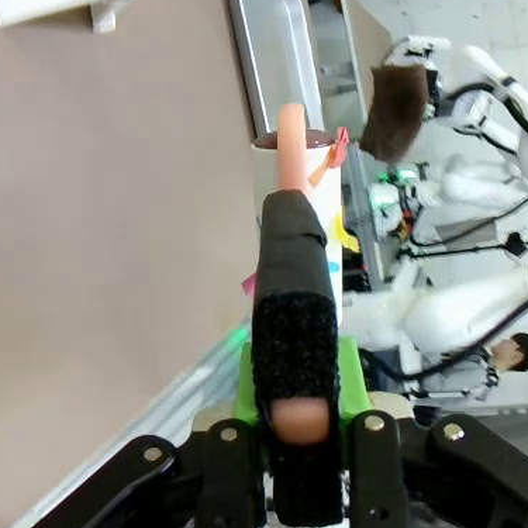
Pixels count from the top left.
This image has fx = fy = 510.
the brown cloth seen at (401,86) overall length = 15.5 centimetres.
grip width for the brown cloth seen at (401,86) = 8.3 centimetres.
